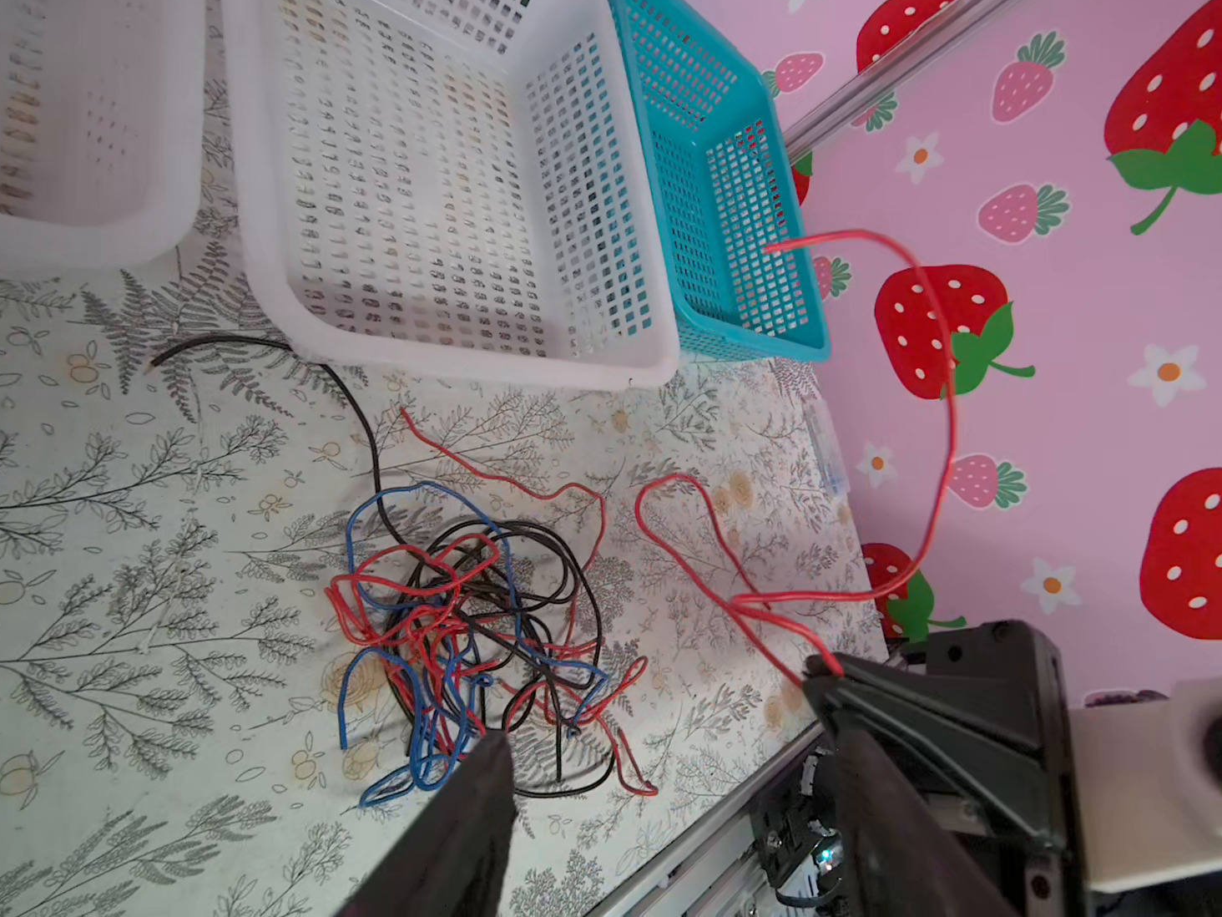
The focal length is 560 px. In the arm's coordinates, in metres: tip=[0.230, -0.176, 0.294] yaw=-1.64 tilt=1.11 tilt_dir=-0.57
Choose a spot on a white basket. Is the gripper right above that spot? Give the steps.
White basket: pixel (448, 225)
Where the gripper would land: (269, 742)
Error right in the picture ≈ 0.027 m
Error up in the picture ≈ 0.324 m
Picture right, in the arm's axes = (cos(yaw), sin(yaw)) = (cos(-1.64), sin(-1.64)) = (-0.069, -0.998)
Picture up, in the arm's axes = (-sin(yaw), cos(yaw)) = (0.998, -0.069)
Move = error right × picture right + error up × picture up = 0.027 × (-0.069, -0.998) + 0.324 × (0.998, -0.069) = (0.321, -0.049) m
New position = tip + move = (0.230, -0.176) + (0.321, -0.049) = (0.551, -0.225) m
Length of the move = √(0.321² + (-0.049)²) = 0.325 m
Lined up (within 0.02 m)? 0.325 ≥ 0.02, so no
